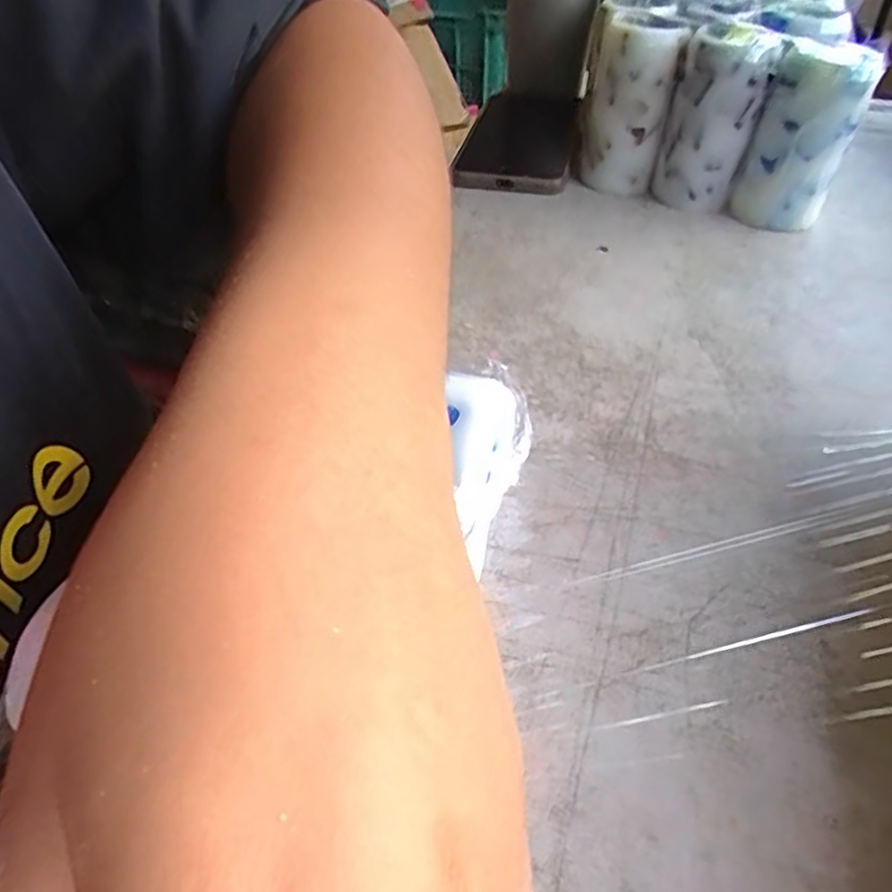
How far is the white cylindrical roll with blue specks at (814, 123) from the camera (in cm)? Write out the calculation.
Edge pixels: (843, 44), (764, 230)
True size: about 12.0 cm
Apparent size = sqrt((843 - 764)^2 + (230 - 44)^2) = 202 px
Focal length: about 650 px
Depth = focal length * true size / apparent size = 650 * 12.0 / 202 = 38.6 cm
